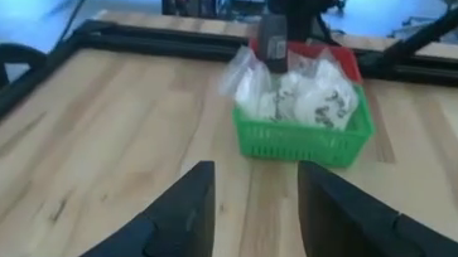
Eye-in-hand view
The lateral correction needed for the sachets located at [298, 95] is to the right.
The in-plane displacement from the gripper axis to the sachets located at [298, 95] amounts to 0.07 m to the right and 0.09 m down.
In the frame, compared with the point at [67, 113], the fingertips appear lower.
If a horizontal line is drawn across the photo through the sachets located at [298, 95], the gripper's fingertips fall below it.
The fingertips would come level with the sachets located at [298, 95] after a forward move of 0.34 m.
